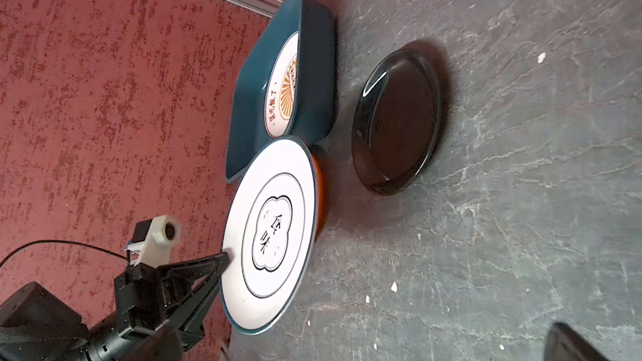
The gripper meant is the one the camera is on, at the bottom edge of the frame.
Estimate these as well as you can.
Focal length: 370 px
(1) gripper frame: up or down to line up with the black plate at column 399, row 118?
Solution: Down.
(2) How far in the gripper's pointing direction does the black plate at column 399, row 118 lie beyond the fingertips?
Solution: 31.4 cm.
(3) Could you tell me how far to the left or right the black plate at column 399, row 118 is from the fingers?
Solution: 5.2 cm right.
